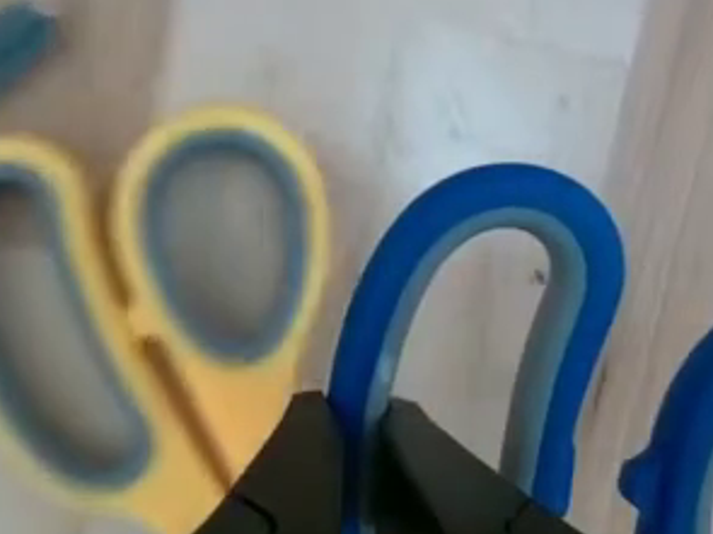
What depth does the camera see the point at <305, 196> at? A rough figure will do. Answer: 150 mm
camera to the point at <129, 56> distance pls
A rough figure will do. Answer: 145 mm
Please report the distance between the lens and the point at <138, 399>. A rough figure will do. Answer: 145 mm
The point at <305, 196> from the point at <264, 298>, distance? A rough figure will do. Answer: 21 mm
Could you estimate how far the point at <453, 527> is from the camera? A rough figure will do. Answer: 68 mm
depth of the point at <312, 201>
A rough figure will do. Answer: 150 mm
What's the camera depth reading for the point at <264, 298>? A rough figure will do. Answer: 153 mm
